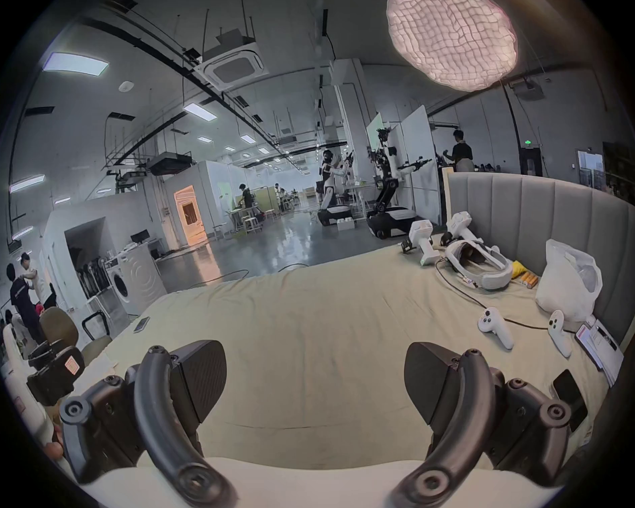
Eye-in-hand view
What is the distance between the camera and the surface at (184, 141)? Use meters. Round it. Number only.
5.0
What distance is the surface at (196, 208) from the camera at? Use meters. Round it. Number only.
6.2
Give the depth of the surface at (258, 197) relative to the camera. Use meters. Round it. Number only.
6.4
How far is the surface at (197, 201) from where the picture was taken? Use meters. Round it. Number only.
6.0
